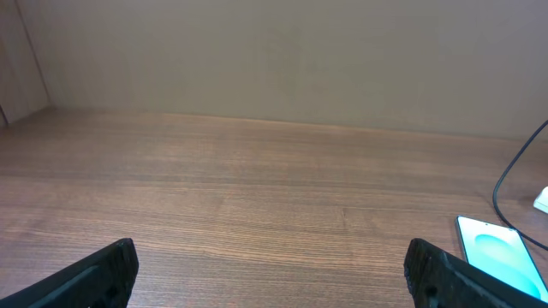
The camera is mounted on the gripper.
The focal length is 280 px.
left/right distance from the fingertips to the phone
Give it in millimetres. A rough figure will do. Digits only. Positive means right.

258

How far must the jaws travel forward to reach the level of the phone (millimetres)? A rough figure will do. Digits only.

168

